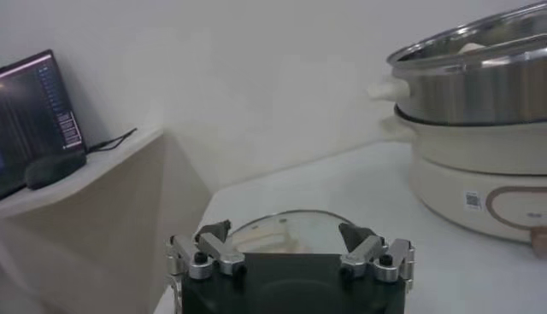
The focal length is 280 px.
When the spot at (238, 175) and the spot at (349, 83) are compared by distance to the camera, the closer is the spot at (349, 83).
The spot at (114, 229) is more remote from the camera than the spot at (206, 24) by 18.9 cm.
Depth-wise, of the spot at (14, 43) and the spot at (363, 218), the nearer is the spot at (363, 218).
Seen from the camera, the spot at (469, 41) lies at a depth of 42.8 cm.
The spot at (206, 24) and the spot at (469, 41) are 49.4 cm apart.
